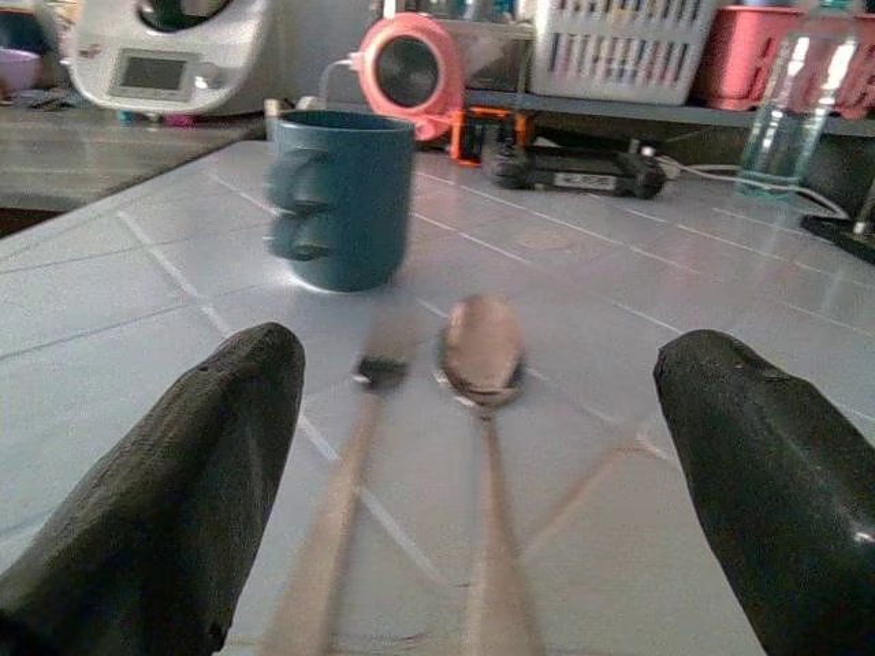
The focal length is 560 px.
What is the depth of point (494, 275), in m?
0.353
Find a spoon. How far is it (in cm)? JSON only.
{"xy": [480, 357], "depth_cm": 23.1}
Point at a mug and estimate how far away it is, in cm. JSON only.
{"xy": [338, 198], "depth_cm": 27.2}
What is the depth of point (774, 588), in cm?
6.8
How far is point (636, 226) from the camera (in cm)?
48.4
